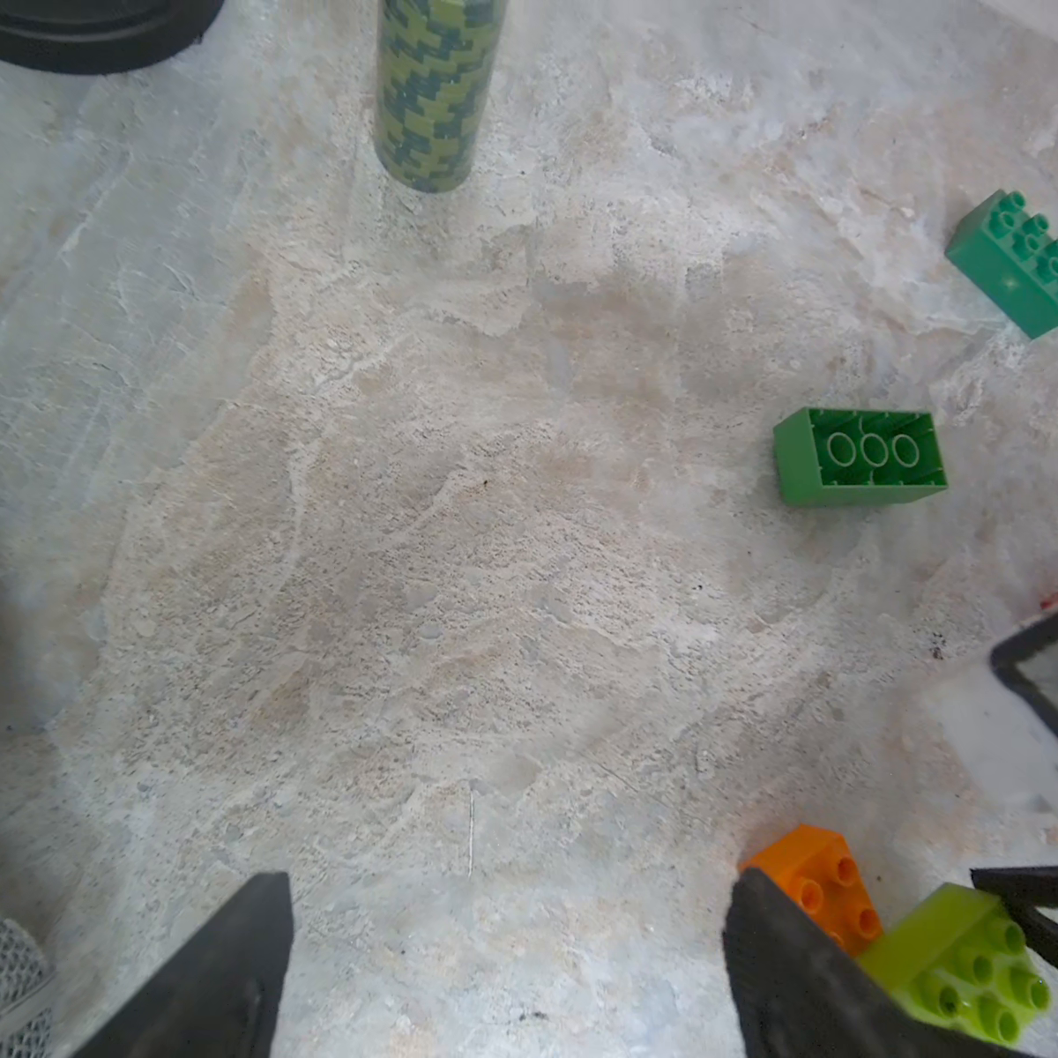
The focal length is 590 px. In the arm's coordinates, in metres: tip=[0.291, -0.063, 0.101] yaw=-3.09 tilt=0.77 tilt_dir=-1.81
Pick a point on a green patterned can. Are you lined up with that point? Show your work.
Green patterned can: at (435, 34)
Where the gripper would land, going straight down: (430, 811)
Gap right in the image ~ -0.012 m
Gap up in the image ~ 0.209 m
Image right, in the arm's axes = (cos(yaw), sin(yaw)) = (cos(-3.09), sin(-3.09)) = (-0.999, -0.052)
Image up, in the arm's axes = (-sin(yaw), cos(yaw)) = (0.052, -0.999)
Move = gap right * image right + gap up * image up = -0.012 * (-0.999, -0.052) + 0.209 * (0.052, -0.999) = (0.023, -0.208) m
Target = tip + move = (0.291, -0.063) + (0.023, -0.208) = (0.314, -0.271) m
Length of the move = sqrt(0.023**2 + (-0.208)**2) = 0.209 m
Lined up (within 0.02 m)? 0.209 >= 0.02, so no
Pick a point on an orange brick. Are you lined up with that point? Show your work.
Orange brick: at (806, 861)
Where the gripper would land, going straight down: (430, 811)
Gap right in the image ~ 0.119 m
Gap up in the image ~ -0.017 m
Image right, in the arm's axes = (cos(yaw), sin(yaw)) = (cos(-3.09), sin(-3.09)) = (-0.999, -0.052)
Image up, in the arm's axes = (-sin(yaw), cos(yaw)) = (0.052, -0.999)
Move = gap right * image right + gap up * image up = 0.119 * (-0.999, -0.052) + (-0.017) * (0.052, -0.999) = (-0.120, 0.011) m
Target = tip + move = (0.291, -0.063) + (-0.120, 0.011) = (0.171, -0.052) m
Length of the move = sqrt((-0.120)**2 + 0.011**2) = 0.121 m
Lined up (within 0.02 m)? 0.121 >= 0.02, so no
